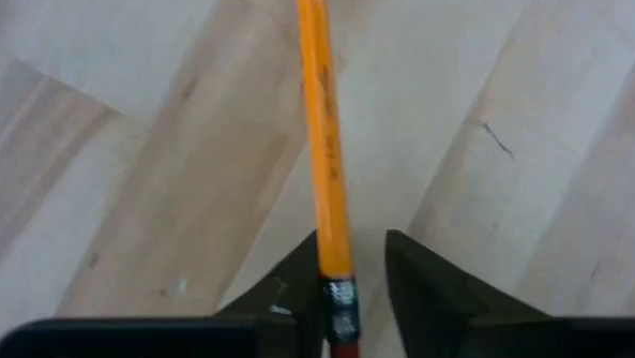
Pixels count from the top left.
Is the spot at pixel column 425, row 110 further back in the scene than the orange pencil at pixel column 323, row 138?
yes
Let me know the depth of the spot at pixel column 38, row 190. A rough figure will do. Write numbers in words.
ten centimetres
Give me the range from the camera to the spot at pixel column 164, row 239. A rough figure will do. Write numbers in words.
eleven centimetres
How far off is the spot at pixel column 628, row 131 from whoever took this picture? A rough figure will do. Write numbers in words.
twelve centimetres
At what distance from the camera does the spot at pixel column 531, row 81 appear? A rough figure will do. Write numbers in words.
twelve centimetres
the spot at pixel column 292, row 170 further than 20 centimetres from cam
no
